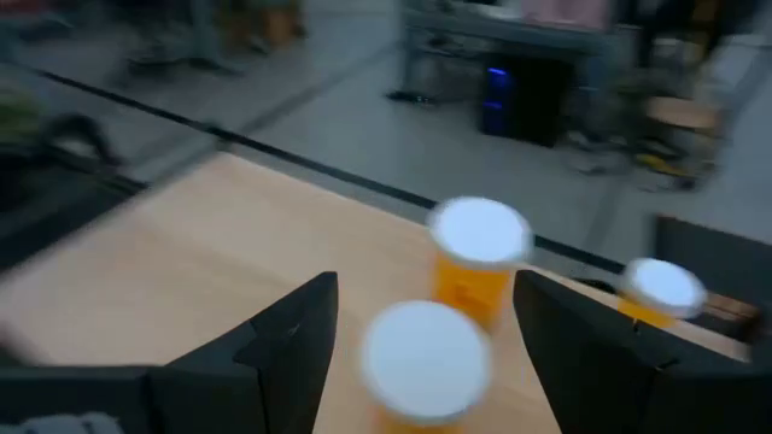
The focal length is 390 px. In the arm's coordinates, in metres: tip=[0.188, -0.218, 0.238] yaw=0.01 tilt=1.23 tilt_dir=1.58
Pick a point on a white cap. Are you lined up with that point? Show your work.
White cap: at (425, 347)
Going straight down, the gripper lands at: (419, 355)
Gap right in the picture ≈ 0.002 m
Gap up in the picture ≈ 0.003 m
Picture right, in the arm's axes = (cos(yaw), sin(yaw)) = (cos(0.01), sin(0.01)) = (1.000, 0.010)
Picture up, in the arm's axes = (-sin(yaw), cos(yaw)) = (-0.010, 1.000)
Move = gap right × picture right + gap up × picture up = 0.002 × (1.000, 0.010) + 0.003 × (-0.010, 1.000) = (0.002, 0.003) m
Target = tip + move = (0.188, -0.218) + (0.002, 0.003) = (0.190, -0.215) m
Length of the move = √(0.002² + 0.003²) = 0.004 m
Lined up (within 0.02 m)? 0.004 < 0.02, so yes
